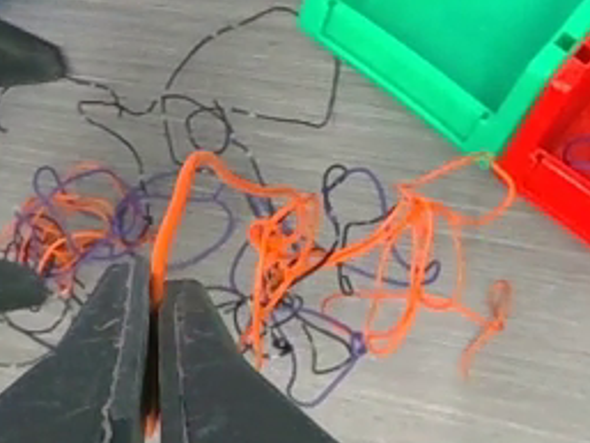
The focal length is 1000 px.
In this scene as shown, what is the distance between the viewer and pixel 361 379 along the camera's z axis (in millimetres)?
504

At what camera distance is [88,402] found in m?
0.089

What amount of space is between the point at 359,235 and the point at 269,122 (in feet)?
0.252

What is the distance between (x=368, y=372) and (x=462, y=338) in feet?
0.160

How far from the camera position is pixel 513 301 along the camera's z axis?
0.494m

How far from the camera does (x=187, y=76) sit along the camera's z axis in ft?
1.780

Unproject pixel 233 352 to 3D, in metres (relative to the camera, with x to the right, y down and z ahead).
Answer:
(-0.007, 0.014, 0.107)

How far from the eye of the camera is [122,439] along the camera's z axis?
8.2 cm

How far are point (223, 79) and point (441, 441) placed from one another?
21.7 cm

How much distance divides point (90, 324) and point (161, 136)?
43.3cm

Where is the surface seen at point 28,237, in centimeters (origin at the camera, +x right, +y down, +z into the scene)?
(-14.9, 0.9, 54.1)

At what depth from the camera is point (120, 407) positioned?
0.089 m

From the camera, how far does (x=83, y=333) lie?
110 millimetres

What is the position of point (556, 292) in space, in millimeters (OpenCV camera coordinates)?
(122, 33, 492)

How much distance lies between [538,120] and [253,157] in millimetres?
154

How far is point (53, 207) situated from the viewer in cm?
53.9

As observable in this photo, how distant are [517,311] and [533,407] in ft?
0.149

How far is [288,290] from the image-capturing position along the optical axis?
20.23 inches
